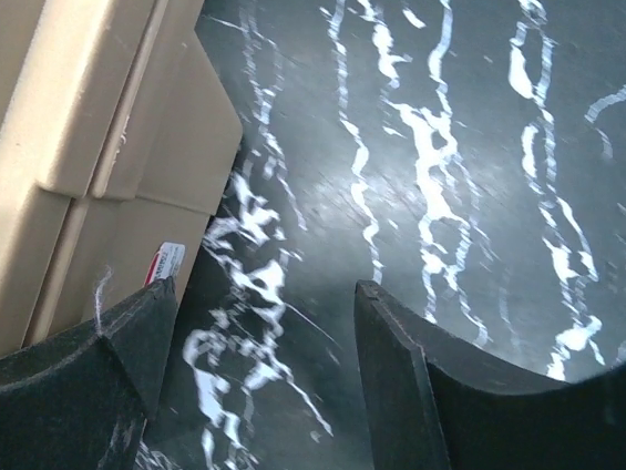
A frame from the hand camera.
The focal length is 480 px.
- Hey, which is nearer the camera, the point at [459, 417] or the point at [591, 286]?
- The point at [459, 417]
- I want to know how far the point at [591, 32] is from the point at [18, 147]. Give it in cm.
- About 27.7 centimeters
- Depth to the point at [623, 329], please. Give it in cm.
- About 25.2 centimeters
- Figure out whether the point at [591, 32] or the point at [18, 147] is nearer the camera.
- The point at [18, 147]
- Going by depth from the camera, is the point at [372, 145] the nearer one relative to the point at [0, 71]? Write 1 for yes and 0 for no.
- 0
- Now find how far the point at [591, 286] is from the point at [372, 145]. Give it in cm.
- About 13.4 centimeters
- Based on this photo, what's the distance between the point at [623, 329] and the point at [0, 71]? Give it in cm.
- About 28.5 centimeters
